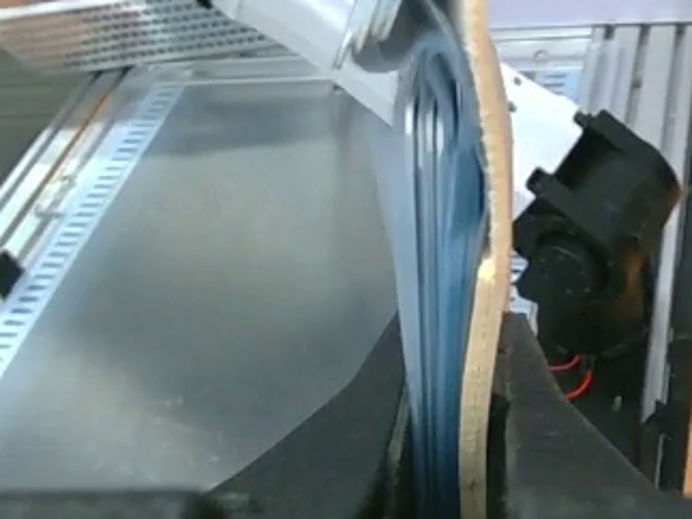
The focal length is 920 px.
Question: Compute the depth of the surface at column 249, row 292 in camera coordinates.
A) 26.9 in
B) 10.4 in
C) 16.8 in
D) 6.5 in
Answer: A

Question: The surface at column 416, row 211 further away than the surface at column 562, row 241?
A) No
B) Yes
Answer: A

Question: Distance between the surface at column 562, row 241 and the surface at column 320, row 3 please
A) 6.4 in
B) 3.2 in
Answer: A

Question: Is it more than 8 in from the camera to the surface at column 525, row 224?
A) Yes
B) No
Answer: A

